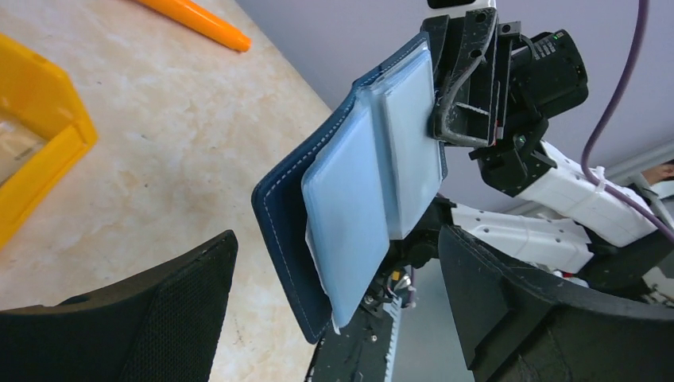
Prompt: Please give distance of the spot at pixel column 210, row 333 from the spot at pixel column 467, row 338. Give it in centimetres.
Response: 8.7 centimetres

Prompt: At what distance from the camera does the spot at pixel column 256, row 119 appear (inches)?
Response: 20.5 inches

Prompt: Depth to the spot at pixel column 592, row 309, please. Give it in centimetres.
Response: 6.1 centimetres

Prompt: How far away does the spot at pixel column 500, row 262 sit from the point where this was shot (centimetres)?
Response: 10.1 centimetres

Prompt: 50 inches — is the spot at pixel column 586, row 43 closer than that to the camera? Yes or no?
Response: Yes

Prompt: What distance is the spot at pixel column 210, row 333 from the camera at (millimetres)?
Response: 112 millimetres

